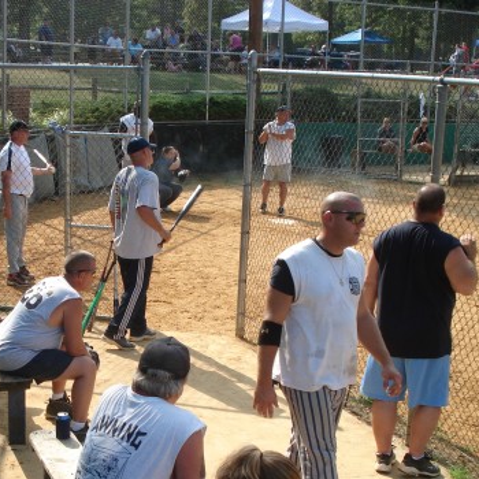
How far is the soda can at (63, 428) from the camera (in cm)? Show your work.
Edge pixels: (62, 412), (63, 440)
True size ≈ 16.1 cm
Size in pixels = √((63 - 62)² + (440 - 412)²) = 28 px
Focal length ≈ 960 px
Depth = focal length × true size / size in pixels = 960 × 16.1 / 28 = 552.0 cm
